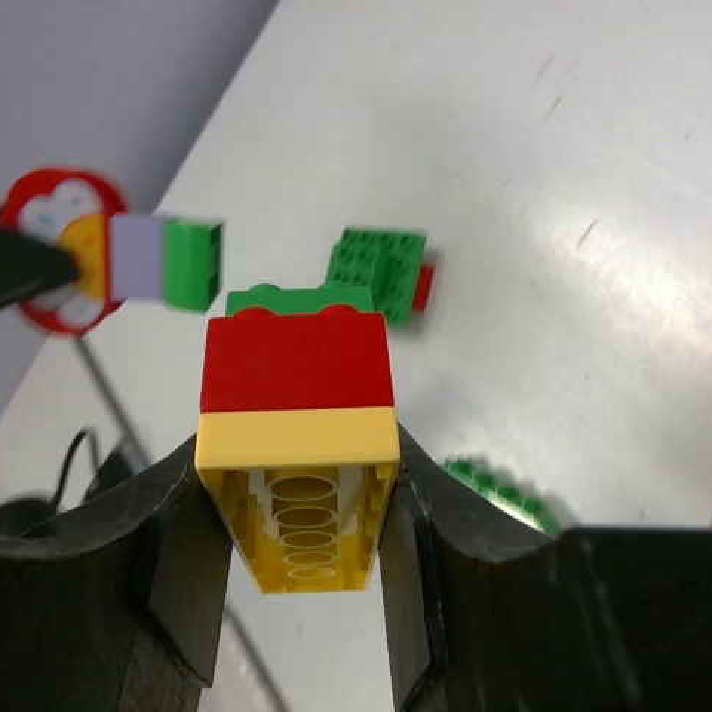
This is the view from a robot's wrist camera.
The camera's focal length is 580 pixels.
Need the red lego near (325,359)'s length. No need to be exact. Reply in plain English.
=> Looks like 31 millimeters.
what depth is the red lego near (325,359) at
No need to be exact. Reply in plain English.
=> Looks like 100 millimeters.
